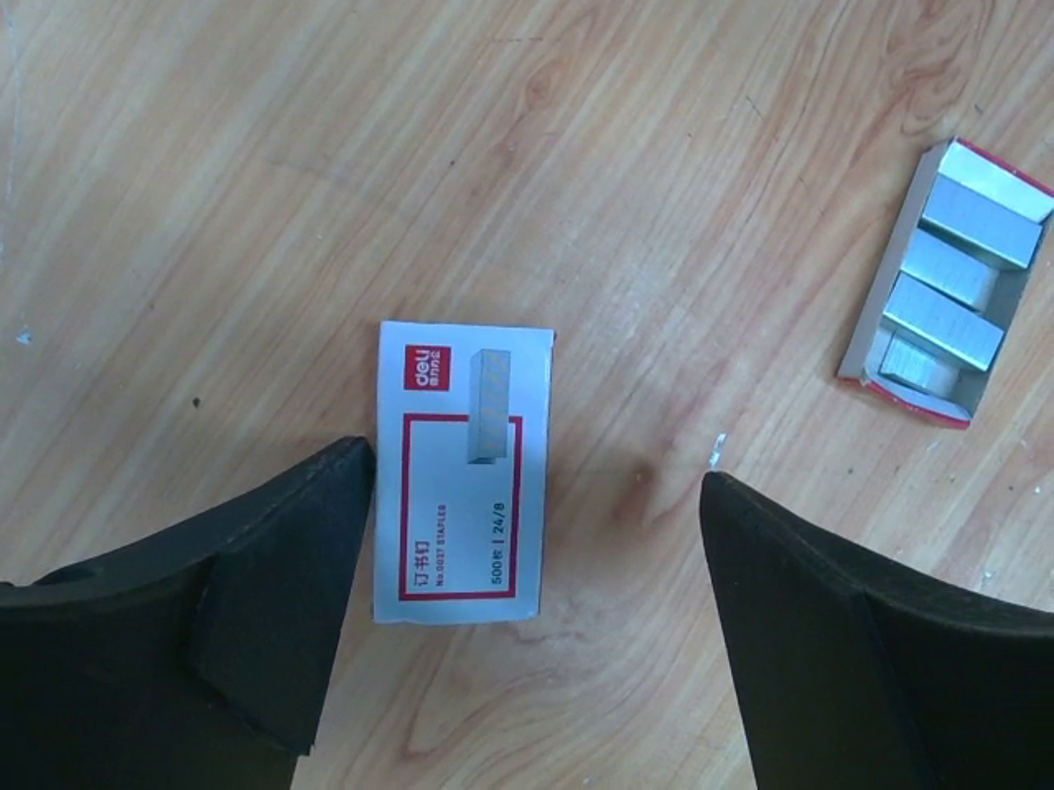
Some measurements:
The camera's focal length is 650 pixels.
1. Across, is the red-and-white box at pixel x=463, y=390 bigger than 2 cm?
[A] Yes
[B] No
[A]
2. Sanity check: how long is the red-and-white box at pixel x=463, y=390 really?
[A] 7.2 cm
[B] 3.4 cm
[A]
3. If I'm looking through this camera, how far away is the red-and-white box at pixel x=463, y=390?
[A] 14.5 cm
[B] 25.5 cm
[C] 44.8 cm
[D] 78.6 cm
[A]
